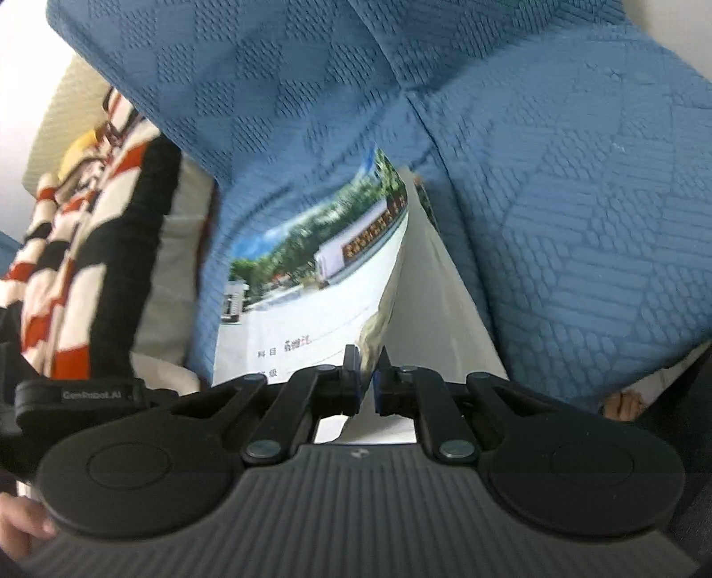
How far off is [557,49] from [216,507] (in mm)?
479

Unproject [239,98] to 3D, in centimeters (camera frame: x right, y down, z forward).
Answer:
(-18.0, -26.4, 41.5)

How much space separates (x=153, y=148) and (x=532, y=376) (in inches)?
25.13

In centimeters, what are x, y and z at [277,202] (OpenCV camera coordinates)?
(-11.2, -10.2, 42.9)

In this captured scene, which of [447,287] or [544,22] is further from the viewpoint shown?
[544,22]

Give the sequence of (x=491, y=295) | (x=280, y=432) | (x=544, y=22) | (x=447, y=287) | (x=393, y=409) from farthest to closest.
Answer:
(x=544, y=22)
(x=491, y=295)
(x=447, y=287)
(x=393, y=409)
(x=280, y=432)

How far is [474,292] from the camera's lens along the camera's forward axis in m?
0.245

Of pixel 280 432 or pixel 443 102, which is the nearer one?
pixel 280 432

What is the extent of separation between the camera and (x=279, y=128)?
45.8 centimetres

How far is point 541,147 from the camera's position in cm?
25.6

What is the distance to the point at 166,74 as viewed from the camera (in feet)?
1.174

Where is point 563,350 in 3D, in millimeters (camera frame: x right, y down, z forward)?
(136, 49, 190)

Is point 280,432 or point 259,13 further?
point 259,13

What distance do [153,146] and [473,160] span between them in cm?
53.2

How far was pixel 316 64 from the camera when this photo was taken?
0.377 meters

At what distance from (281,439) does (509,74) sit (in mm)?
413

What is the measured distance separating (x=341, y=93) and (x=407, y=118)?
118 millimetres

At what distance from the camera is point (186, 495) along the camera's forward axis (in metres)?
0.040

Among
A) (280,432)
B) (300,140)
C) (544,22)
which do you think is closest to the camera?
(280,432)

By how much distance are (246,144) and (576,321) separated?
50.1 centimetres

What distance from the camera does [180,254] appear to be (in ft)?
1.530

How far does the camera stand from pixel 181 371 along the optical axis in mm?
348

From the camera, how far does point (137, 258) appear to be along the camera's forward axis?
1.294ft
